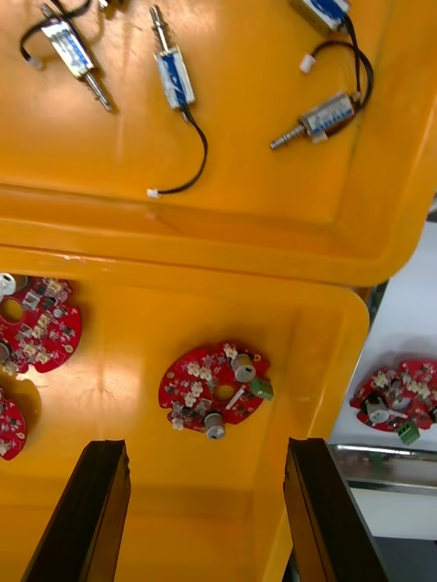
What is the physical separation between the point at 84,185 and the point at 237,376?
0.568ft

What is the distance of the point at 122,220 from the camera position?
0.204 metres

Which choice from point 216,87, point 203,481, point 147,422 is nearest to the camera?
point 216,87

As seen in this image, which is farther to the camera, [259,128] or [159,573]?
[159,573]

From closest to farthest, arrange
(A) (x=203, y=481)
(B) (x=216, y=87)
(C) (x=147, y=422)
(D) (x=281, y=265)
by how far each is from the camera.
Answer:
(D) (x=281, y=265) → (B) (x=216, y=87) → (C) (x=147, y=422) → (A) (x=203, y=481)

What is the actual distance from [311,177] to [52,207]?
6.58 inches

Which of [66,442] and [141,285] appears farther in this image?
[66,442]

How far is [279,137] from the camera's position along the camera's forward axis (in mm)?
224

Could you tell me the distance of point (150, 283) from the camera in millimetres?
196

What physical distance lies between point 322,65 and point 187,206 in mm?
121

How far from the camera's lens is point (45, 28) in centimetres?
19.4

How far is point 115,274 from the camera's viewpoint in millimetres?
193

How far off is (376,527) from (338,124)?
41.5 cm

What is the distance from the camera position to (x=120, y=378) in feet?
0.962

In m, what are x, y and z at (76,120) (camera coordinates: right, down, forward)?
(-0.084, -0.102, 0.223)

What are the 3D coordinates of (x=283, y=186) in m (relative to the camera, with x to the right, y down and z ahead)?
(0.050, -0.065, 0.243)

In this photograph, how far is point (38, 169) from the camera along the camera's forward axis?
23.3 cm

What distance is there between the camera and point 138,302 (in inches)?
10.56

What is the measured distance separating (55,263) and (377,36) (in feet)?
0.751

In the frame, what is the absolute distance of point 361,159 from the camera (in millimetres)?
229

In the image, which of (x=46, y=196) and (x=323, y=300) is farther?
(x=46, y=196)

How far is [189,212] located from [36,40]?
0.134 m

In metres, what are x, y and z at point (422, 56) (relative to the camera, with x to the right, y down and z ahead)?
(0.108, -0.114, 0.179)
